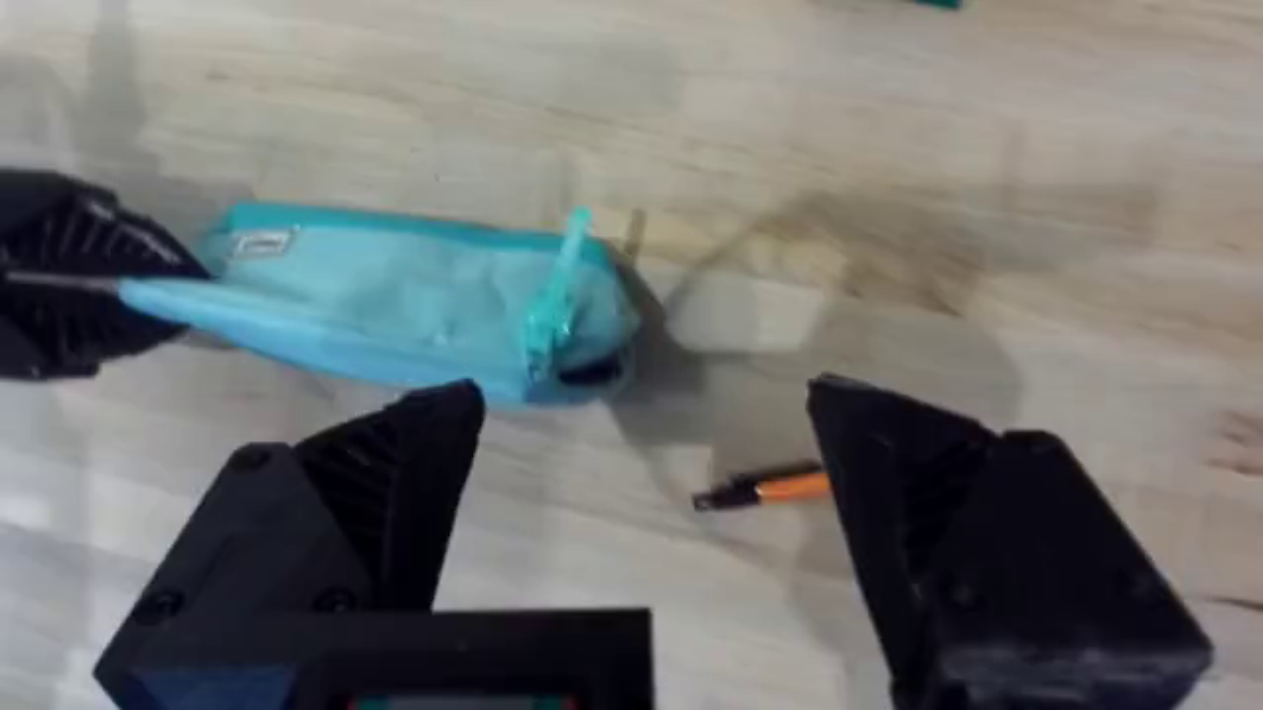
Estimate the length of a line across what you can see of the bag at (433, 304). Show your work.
Actual size ≈ 21.7 cm
Edge pixels: (123, 301), (632, 307)
Apparent size = √((632 - 123)² + (307 - 301)²) = 509 px
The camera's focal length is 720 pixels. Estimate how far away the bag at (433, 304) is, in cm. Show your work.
Depth = focal length × actual size / apparent size = 720 × 21.7 / 509 = 30.7 cm
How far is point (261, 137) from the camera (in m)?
0.39
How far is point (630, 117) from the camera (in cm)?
35.7
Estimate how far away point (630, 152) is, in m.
0.36
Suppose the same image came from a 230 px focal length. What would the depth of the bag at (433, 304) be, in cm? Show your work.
Depth = focal length × actual size / apparent size = 230 × 21.7 / 509 = 9.8 cm
